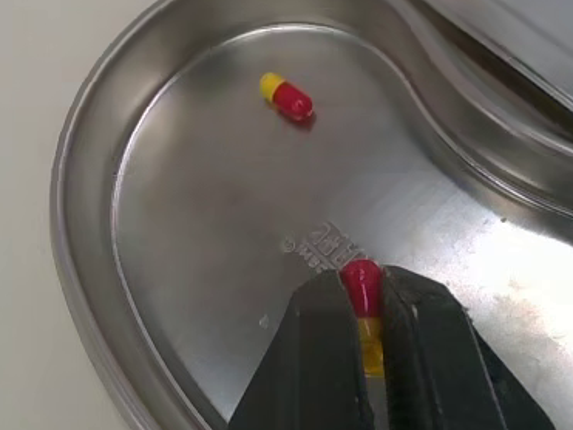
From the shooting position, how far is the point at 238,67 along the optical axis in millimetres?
179

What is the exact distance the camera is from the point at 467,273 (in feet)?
0.49

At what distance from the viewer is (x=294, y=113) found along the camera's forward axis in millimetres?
171

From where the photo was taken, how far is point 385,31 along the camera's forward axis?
16.4cm

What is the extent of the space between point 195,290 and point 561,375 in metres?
0.09

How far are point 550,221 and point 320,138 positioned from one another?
65mm

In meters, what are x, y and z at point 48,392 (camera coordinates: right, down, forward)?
(-0.063, 0.047, 0.163)

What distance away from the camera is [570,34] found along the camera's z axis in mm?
166

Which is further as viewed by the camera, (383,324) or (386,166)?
(386,166)

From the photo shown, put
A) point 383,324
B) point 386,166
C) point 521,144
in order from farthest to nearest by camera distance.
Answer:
1. point 386,166
2. point 521,144
3. point 383,324

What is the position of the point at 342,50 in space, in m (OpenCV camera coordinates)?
(0.016, -0.047, 0.176)

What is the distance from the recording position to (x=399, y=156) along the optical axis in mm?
166

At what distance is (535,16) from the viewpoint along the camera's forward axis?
17.0 cm

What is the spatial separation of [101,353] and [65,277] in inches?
0.86

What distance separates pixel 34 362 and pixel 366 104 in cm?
11.6

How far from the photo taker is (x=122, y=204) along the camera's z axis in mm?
173

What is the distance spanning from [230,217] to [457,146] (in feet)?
0.21

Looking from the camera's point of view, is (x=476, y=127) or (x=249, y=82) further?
(x=249, y=82)

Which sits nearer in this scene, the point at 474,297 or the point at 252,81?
the point at 474,297

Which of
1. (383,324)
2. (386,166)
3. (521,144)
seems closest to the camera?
(383,324)

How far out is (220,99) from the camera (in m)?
0.18

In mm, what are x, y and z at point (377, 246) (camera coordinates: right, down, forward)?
(24, 8, 159)

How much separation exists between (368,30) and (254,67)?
3.5 cm
